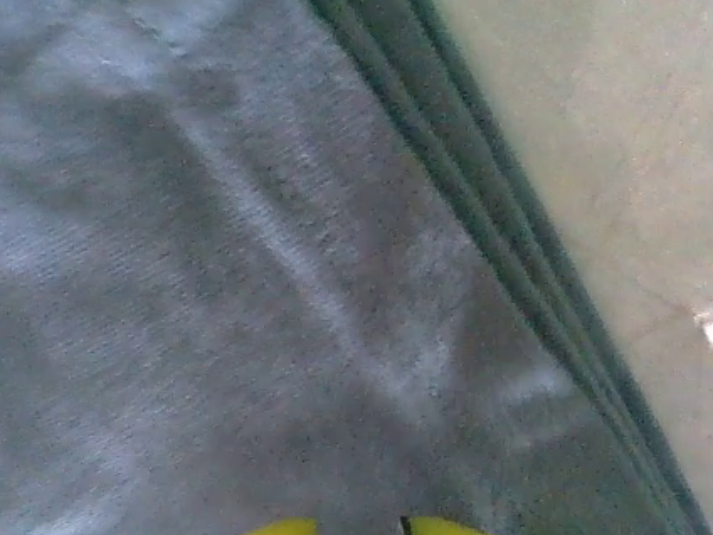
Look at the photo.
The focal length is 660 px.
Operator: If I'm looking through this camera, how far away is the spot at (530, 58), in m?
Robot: 0.077 m
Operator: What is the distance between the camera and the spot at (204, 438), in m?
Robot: 0.102 m
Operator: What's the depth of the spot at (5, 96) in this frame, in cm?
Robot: 8.7 cm
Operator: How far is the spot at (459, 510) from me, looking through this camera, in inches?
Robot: 3.9 in
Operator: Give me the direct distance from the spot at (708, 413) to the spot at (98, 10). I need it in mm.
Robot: 96 mm
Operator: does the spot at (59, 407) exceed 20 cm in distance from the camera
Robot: no
